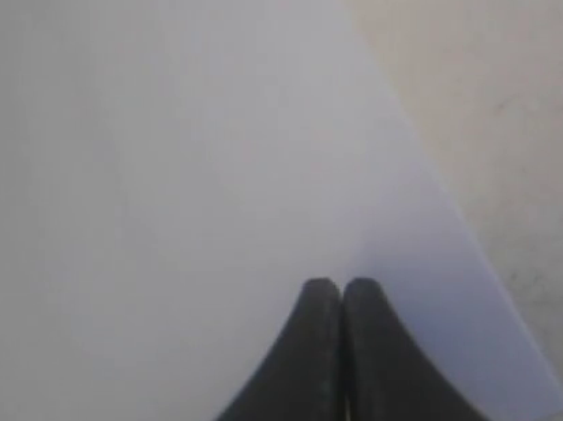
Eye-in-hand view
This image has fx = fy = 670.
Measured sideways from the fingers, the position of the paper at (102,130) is 2.1 inches left.
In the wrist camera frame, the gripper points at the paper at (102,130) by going up.
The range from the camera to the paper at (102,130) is 6.2 inches.
